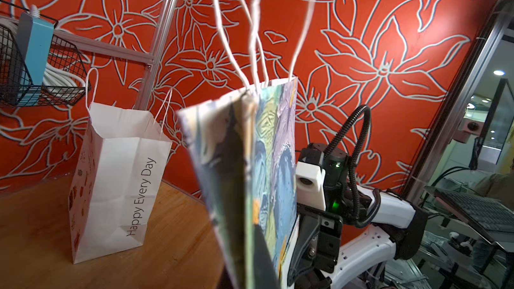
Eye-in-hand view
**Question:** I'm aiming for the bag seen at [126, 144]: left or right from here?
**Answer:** left

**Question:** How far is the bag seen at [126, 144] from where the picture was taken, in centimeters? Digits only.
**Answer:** 44.6

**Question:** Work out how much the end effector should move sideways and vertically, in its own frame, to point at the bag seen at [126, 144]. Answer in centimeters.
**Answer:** left by 25.3; down by 16.7

